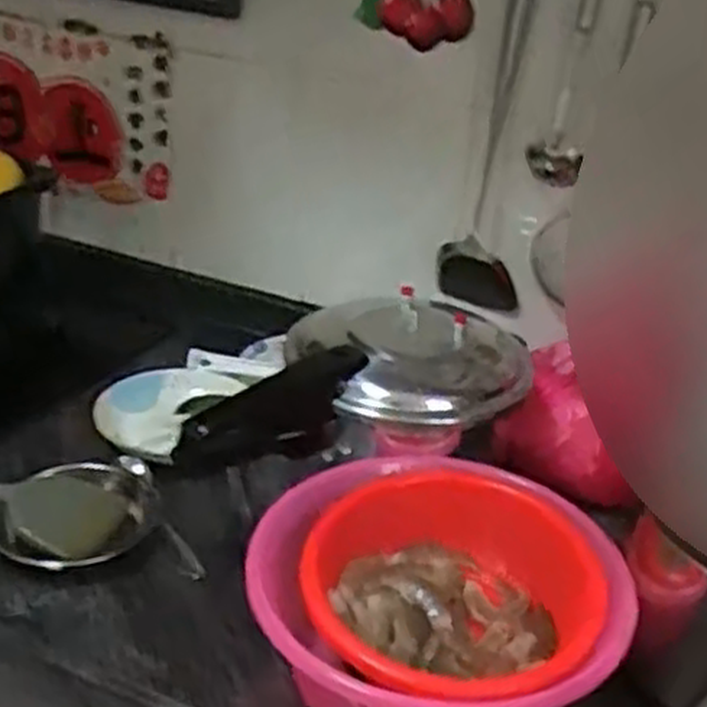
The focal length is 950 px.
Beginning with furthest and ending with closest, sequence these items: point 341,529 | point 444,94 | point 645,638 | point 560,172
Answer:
point 444,94 > point 560,172 > point 341,529 > point 645,638

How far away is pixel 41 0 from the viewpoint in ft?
4.072

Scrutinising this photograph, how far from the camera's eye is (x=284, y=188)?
132.1 centimetres

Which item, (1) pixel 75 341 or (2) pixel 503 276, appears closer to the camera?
(2) pixel 503 276

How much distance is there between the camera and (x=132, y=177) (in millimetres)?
1332

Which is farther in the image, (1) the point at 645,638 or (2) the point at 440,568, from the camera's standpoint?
(2) the point at 440,568

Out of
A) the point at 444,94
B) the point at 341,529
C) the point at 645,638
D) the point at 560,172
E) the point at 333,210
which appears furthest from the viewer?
the point at 333,210

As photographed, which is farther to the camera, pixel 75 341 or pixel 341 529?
pixel 75 341

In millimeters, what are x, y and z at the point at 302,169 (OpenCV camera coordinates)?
(-68, -248, 1293)

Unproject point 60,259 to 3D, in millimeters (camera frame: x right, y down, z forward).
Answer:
(-395, -127, 1305)

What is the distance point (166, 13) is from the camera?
3.812 feet

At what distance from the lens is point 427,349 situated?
907mm

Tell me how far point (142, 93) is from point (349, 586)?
2.584 feet

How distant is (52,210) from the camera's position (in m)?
1.408

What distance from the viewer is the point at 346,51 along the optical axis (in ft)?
3.788

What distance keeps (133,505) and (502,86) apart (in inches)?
23.00

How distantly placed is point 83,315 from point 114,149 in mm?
231

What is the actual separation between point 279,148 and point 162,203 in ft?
0.635

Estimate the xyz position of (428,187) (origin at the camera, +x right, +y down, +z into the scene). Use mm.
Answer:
(101, -221, 1266)

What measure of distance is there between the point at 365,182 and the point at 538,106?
333mm

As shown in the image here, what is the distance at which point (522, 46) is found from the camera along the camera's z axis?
100.6 centimetres

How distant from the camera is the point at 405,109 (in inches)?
47.55

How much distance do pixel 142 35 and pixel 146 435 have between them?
20.46 inches
